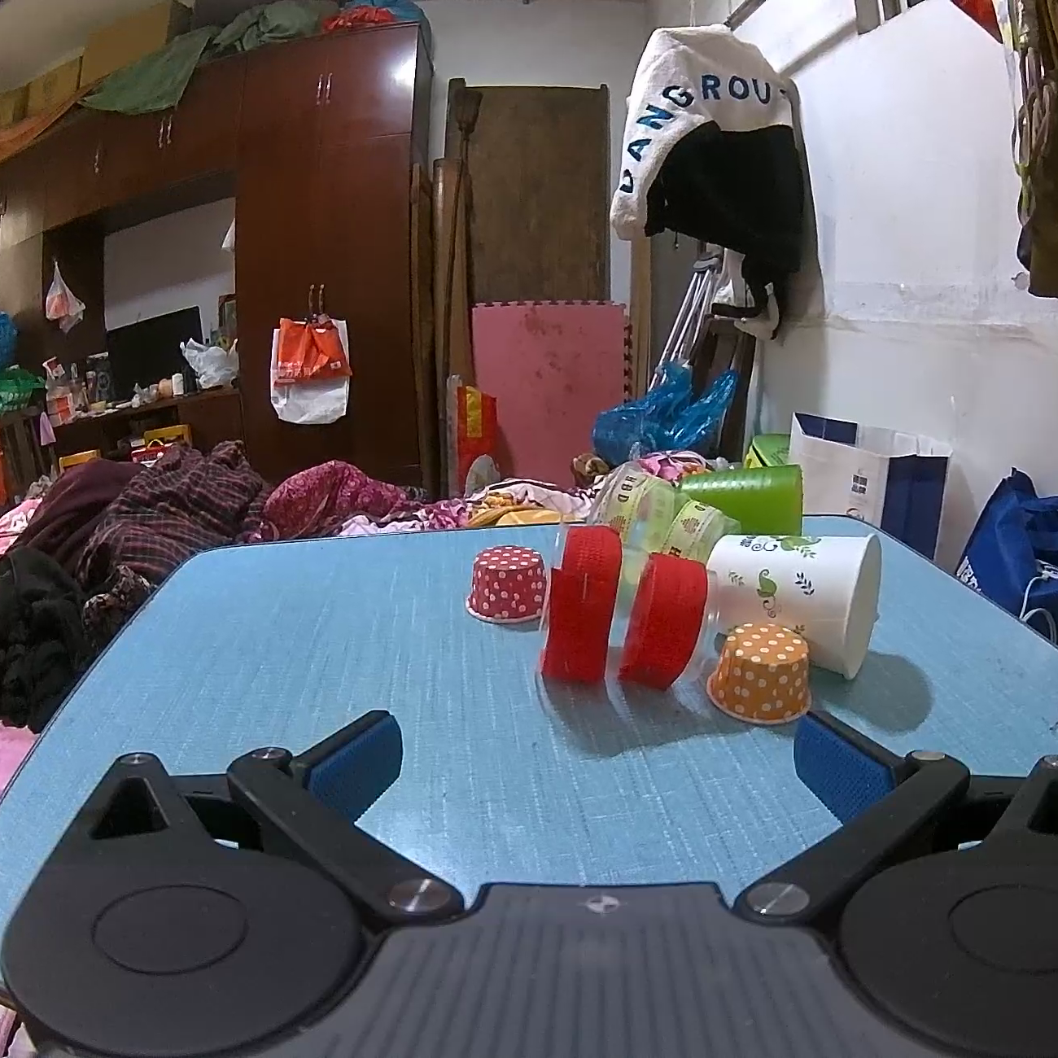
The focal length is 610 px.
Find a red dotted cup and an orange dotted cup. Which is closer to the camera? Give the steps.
Red dotted cup: pixel (508, 583), depth ≈ 33.1 cm
Orange dotted cup: pixel (762, 672), depth ≈ 25.3 cm
Compare the depths: 25.3 < 33.1
Closer: orange dotted cup
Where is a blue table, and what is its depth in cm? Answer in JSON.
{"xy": [312, 652], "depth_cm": 29.8}
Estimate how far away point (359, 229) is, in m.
2.037
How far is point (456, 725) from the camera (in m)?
0.252
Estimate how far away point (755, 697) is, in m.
0.256
